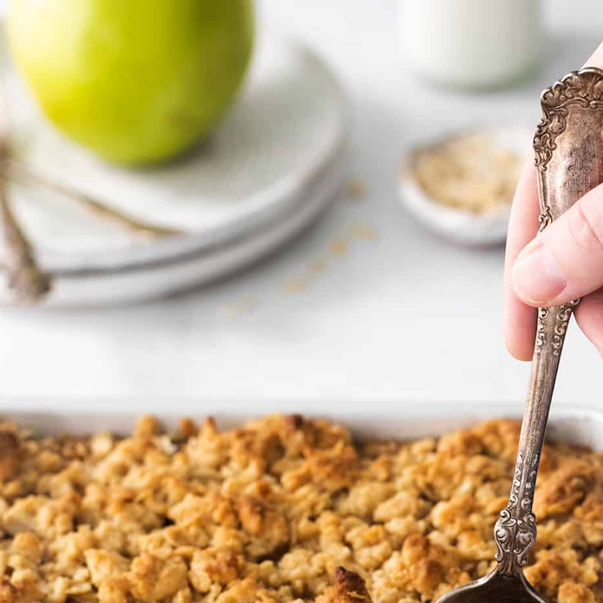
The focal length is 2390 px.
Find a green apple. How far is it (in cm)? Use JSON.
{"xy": [133, 29], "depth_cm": 79.9}
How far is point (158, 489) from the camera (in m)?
0.628
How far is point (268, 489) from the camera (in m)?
0.625
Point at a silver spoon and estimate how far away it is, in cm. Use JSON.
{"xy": [503, 592], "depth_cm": 58.7}
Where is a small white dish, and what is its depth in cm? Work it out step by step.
Position in the image: (450, 214)
Opposite edges: (430, 229), (518, 124)
Size in pixels = √((518 − 430)² + (229 − 124)²) = 137 px
Real size ≈ 4.7 cm
Depth = focal length × real size / size in pixels = 2390 × 4.7 / 137 = 82.0 cm
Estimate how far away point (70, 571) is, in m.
0.608
